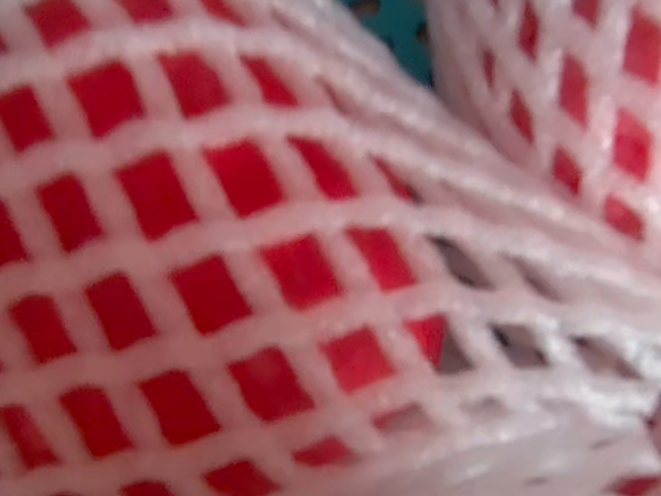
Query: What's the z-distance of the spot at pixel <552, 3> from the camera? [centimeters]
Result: 8.8
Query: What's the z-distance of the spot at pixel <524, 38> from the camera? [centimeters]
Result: 9.4
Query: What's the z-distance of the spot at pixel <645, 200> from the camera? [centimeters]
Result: 9.4
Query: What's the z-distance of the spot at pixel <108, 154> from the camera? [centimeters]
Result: 7.7
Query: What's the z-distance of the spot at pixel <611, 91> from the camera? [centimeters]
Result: 8.9
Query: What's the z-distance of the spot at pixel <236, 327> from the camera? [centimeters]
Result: 7.9
